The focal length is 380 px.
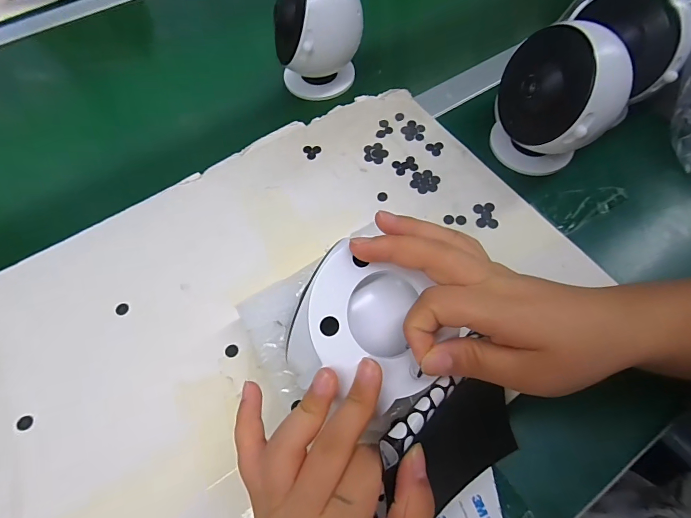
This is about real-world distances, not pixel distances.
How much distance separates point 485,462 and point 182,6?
3.828 ft

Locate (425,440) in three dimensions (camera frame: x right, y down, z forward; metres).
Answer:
(0.058, 0.128, 0.268)

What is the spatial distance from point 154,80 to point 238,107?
22.2 cm

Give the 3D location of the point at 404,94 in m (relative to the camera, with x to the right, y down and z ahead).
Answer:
(0.071, -0.192, 0.434)

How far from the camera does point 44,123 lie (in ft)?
3.087

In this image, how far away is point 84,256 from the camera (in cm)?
36.3

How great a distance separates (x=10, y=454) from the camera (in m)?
0.300

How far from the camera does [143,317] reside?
1.126 feet

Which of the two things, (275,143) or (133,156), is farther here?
(133,156)

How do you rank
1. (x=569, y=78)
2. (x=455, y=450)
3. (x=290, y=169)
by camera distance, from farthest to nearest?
(x=290, y=169), (x=569, y=78), (x=455, y=450)

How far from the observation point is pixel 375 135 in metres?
0.417

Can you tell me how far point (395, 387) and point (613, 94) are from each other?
294mm

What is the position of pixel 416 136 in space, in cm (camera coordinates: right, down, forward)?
(8.1, -13.5, 41.3)

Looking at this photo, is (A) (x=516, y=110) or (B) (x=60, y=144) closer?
(A) (x=516, y=110)

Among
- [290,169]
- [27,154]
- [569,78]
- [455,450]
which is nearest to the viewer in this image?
[455,450]

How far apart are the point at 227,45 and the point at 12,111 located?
51.8 cm

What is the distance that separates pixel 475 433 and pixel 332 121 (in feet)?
1.105

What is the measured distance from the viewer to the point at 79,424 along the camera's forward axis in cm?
31.0

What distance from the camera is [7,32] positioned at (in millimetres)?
571

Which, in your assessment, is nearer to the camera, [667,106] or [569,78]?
[569,78]

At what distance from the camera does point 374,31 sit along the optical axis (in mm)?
903

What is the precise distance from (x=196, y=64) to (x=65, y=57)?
0.946ft

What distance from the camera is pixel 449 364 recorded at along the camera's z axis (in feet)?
0.620
